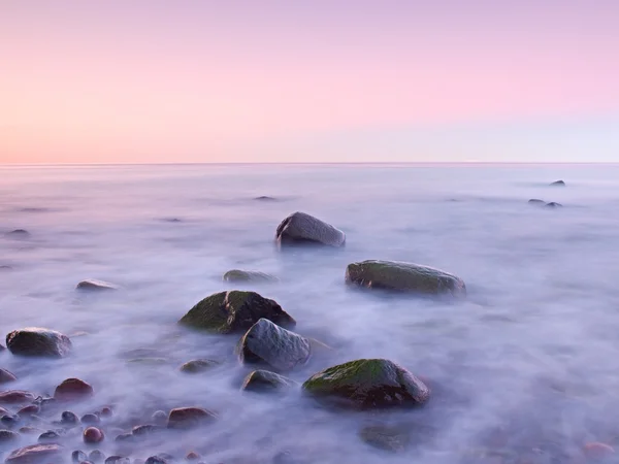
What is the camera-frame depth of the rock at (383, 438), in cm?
269.1
